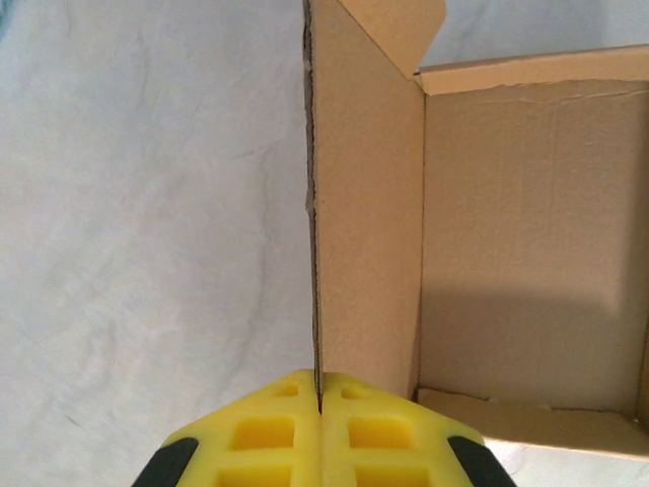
the box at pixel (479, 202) depth along approach from the gripper tips - 176 mm.
the box horizontal offset from tool tip - Right: 104 mm.
